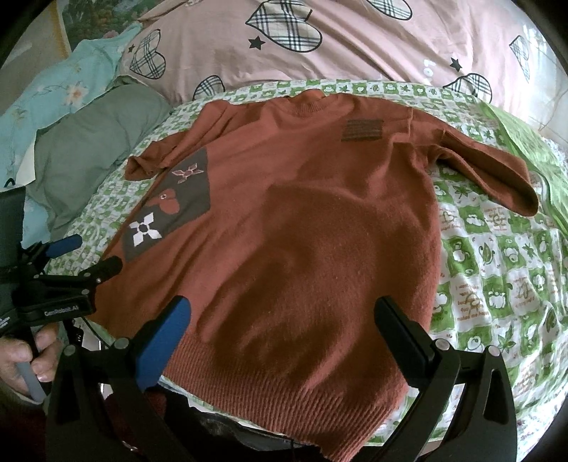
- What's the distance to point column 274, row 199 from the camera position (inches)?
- The camera is 11.4 in from point column 274, row 199.
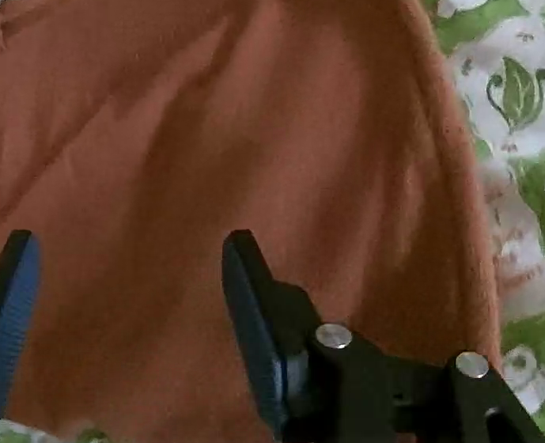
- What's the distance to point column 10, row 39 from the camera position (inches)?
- The camera is 12.6 in from point column 10, row 39.
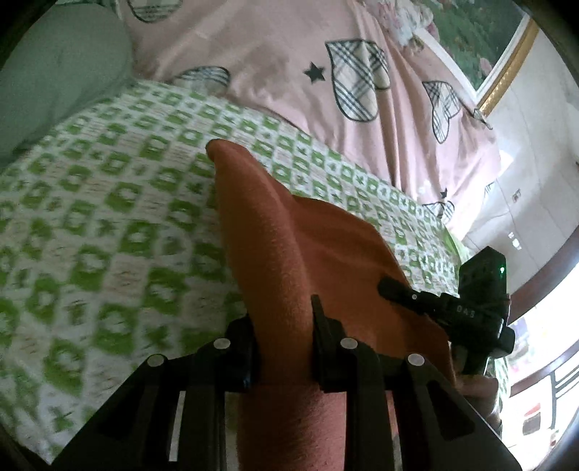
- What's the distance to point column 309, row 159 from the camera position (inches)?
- The camera is 17.1 in from point column 309, row 159.
